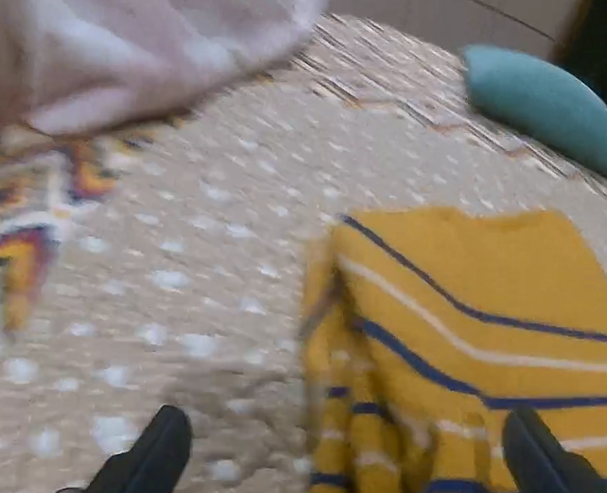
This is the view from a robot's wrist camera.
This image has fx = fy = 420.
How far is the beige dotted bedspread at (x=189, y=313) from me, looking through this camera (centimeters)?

Roughly 21.7 centimeters.

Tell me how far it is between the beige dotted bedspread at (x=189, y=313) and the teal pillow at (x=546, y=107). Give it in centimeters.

Roughly 74.3 centimeters.

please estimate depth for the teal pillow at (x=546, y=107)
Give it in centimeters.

Roughly 66.9 centimeters.

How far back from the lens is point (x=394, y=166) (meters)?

Roughly 0.424 meters.

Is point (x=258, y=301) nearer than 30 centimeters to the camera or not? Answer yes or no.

Yes.

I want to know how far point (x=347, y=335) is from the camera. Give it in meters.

Roughly 0.203 meters.

